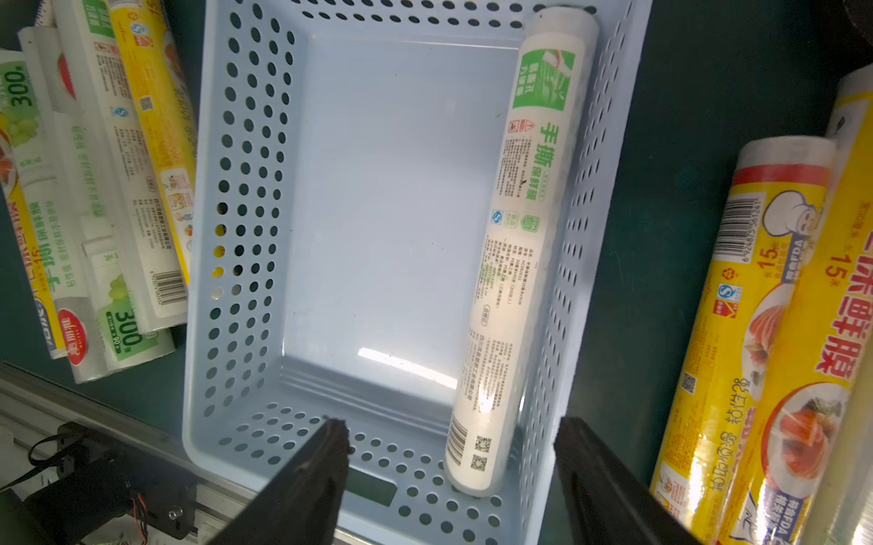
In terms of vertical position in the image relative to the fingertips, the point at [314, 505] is further down.
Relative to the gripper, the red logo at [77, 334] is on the left.
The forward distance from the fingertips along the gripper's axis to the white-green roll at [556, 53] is 159 millimetres.
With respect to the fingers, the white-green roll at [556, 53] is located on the right.
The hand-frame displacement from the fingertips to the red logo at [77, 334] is 358 millimetres to the left, 98 millimetres down and 172 millimetres forward.
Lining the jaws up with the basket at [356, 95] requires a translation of 79 millimetres to the left and 94 millimetres up.
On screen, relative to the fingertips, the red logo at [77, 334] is higher.
